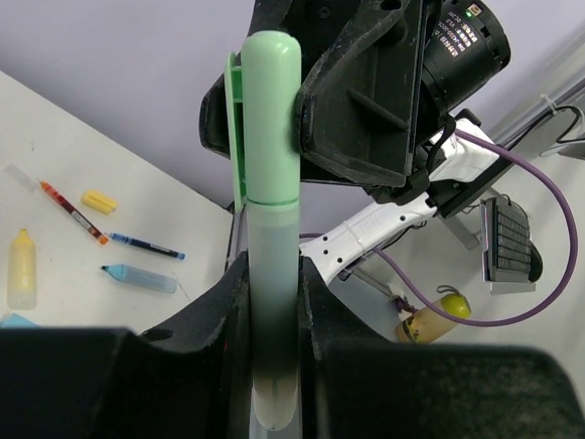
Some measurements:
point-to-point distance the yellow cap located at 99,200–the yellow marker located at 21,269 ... 6.1 inches
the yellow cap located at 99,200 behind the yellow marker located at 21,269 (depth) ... 5.1 inches
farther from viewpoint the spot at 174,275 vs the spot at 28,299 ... the spot at 174,275
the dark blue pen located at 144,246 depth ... 22.6 inches
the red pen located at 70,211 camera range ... 20.6 inches
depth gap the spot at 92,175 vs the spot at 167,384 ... 22.1 inches
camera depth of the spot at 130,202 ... 24.3 inches
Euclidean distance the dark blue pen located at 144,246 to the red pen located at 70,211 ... 4.2 inches
